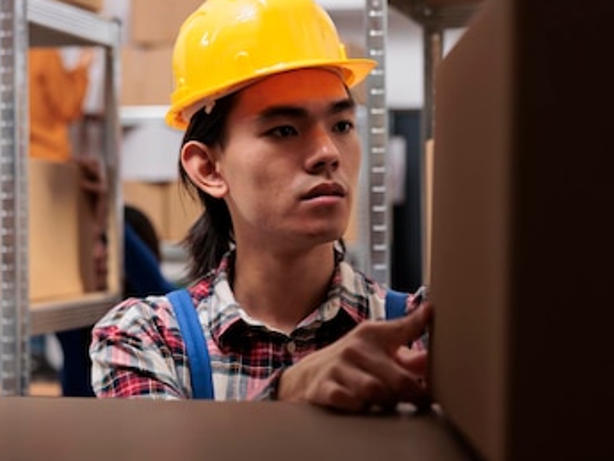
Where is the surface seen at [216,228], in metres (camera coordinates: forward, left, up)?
(1.98, 0.16, 0.00)

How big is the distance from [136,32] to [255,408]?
4083mm

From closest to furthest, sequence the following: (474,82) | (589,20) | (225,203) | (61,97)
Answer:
1. (589,20)
2. (474,82)
3. (225,203)
4. (61,97)

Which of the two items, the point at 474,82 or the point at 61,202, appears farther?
the point at 61,202

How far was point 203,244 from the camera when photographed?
2007 millimetres

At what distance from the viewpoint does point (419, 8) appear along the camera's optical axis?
8.28 ft

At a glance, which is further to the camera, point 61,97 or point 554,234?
point 61,97

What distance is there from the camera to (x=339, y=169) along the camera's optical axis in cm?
166

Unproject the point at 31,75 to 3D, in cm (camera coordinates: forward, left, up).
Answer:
(368, 87, 49)

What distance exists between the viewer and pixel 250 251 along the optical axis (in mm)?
1750

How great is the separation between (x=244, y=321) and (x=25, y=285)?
0.99m

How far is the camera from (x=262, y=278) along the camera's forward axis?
5.65 feet

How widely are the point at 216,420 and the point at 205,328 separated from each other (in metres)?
1.03

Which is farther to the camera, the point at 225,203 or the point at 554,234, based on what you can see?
the point at 225,203

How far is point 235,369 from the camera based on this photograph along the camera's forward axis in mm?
1666

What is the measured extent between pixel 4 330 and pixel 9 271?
13 centimetres

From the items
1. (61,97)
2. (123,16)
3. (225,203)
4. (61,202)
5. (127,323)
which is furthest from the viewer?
(123,16)

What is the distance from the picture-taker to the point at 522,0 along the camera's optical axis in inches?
18.5

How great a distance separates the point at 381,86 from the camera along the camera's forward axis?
2188mm

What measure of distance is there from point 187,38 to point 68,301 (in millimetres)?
1097

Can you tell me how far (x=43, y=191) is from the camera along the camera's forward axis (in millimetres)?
2709

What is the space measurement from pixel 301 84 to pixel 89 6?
1.33 meters

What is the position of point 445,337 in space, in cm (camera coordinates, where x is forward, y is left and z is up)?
(65, -8, -6)
